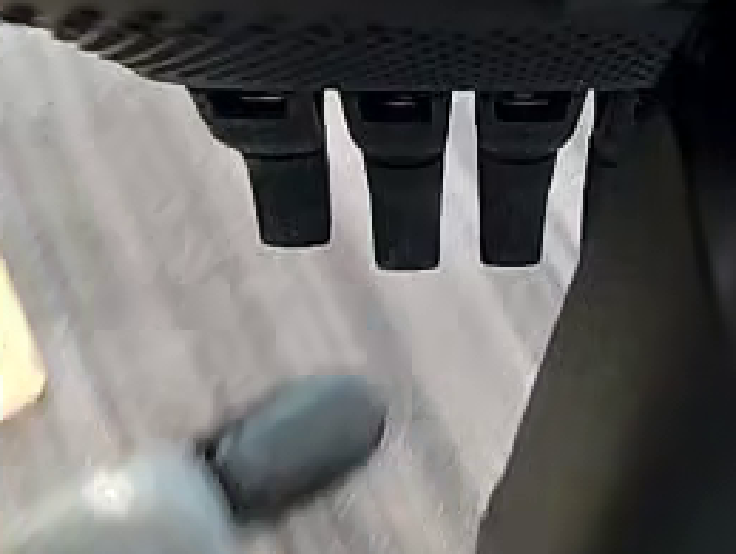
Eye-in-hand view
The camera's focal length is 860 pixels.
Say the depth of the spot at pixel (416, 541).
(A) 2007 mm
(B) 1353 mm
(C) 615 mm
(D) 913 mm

C

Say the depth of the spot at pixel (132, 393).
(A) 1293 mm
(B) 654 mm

B

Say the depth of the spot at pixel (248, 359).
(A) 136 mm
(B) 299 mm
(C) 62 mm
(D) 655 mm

D

